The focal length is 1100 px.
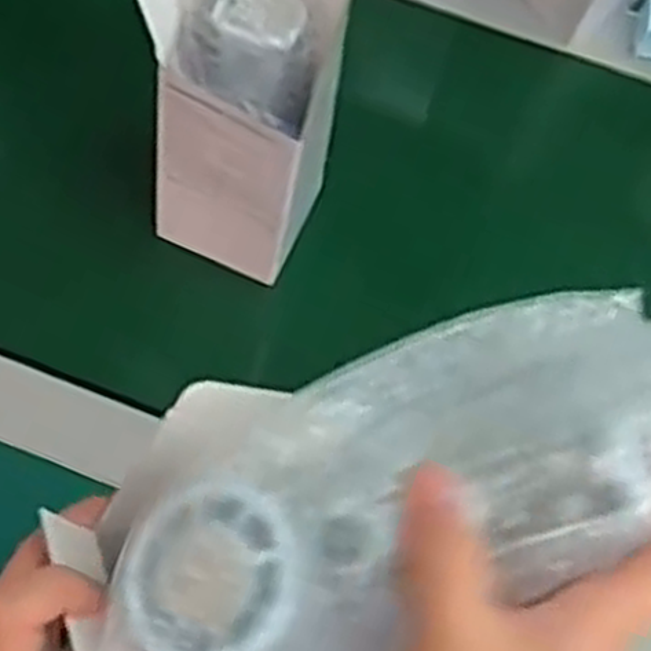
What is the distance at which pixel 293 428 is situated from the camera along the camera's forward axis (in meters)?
0.328

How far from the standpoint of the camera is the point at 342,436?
1.071ft

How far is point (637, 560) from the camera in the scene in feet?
1.028

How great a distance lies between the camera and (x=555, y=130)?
811 mm

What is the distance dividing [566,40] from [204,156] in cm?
25.7

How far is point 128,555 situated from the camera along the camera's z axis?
337mm

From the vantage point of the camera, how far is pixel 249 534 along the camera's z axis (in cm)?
32.6

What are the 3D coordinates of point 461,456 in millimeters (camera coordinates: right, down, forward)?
(39, 38, 321)

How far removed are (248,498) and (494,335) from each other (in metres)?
0.089

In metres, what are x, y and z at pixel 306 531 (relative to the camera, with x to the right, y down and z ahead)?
(-0.006, 0.060, 0.321)

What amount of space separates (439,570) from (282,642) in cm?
5.3

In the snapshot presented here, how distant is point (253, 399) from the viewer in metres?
0.333

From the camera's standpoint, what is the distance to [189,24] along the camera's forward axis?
47.0 centimetres

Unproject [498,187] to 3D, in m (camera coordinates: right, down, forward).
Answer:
(0.126, -0.101, 0.816)

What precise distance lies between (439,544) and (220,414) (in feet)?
0.254

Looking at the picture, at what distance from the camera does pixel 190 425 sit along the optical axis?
33.9cm

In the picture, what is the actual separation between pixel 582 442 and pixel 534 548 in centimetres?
3.2

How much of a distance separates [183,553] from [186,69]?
233 millimetres
